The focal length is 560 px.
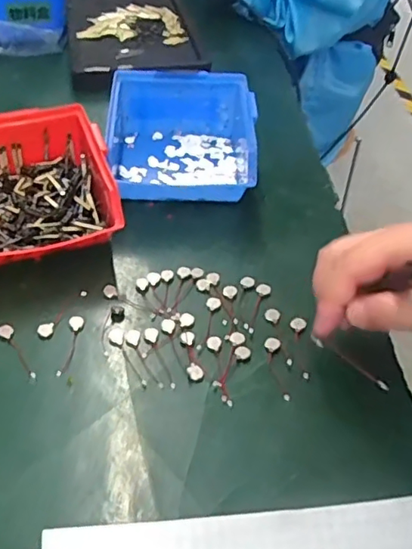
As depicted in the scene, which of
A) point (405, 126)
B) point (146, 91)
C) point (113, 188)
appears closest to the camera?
point (113, 188)

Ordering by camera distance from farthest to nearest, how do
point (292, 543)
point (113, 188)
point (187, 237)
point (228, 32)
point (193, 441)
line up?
point (228, 32)
point (187, 237)
point (113, 188)
point (193, 441)
point (292, 543)

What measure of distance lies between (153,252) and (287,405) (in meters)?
0.153

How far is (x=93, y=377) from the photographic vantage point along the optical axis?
1.161 feet

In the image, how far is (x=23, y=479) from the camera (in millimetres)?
303

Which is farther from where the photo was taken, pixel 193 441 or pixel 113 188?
pixel 113 188

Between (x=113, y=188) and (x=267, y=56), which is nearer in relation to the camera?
(x=113, y=188)

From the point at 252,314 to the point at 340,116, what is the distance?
24.59 inches

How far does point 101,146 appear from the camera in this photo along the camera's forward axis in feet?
1.350

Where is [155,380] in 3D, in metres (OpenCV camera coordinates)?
(-0.033, 0.067, 0.359)

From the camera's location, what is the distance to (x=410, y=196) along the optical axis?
1.535 metres

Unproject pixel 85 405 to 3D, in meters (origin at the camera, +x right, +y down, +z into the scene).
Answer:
(-0.074, 0.079, 0.339)

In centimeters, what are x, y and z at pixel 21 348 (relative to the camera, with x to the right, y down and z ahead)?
(-12.2, 4.9, 36.3)

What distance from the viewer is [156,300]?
40.2 cm

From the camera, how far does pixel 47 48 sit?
624mm

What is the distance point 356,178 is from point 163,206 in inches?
45.95

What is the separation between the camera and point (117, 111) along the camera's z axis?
515mm

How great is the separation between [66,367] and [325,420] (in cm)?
16.4

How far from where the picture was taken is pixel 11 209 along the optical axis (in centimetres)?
43.2

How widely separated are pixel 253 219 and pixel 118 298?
0.451ft

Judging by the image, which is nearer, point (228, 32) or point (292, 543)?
point (292, 543)

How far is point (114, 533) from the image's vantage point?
289mm

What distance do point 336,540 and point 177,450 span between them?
0.307 ft
